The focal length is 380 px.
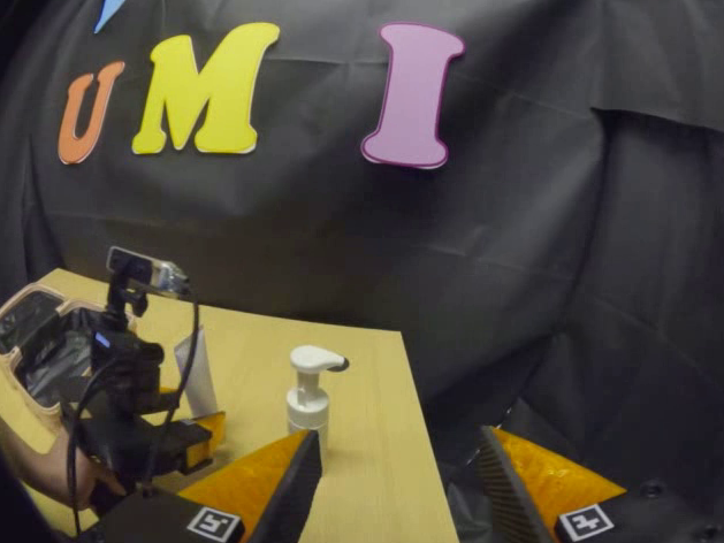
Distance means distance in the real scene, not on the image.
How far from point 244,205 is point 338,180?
0.645ft

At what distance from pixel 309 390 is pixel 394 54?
644 mm

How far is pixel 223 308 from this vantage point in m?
0.785

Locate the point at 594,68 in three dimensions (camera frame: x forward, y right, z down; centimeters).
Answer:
(63.7, 57.0, -59.8)

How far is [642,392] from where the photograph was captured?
0.575m

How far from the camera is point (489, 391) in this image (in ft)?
2.963

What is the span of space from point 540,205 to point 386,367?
51.7 cm

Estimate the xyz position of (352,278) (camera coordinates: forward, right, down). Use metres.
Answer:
(0.754, -0.019, 0.018)

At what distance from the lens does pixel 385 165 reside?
65.1 centimetres

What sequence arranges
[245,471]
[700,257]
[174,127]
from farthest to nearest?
[174,127]
[700,257]
[245,471]

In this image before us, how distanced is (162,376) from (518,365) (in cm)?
84.4

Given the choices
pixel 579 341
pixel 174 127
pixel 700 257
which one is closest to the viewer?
pixel 700 257

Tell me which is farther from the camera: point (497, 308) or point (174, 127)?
point (497, 308)

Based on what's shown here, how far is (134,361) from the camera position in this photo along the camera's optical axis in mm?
242

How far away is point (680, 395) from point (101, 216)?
134.7 centimetres

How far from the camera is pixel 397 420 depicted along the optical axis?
0.512 meters

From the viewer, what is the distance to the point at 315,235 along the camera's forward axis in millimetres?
713

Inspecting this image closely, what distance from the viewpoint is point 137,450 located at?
20.5 cm

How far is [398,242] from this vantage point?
2.379 feet

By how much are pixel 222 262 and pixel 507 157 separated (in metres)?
0.654

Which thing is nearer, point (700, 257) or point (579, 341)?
point (700, 257)

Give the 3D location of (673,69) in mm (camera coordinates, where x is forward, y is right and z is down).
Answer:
(434, 658, -515)
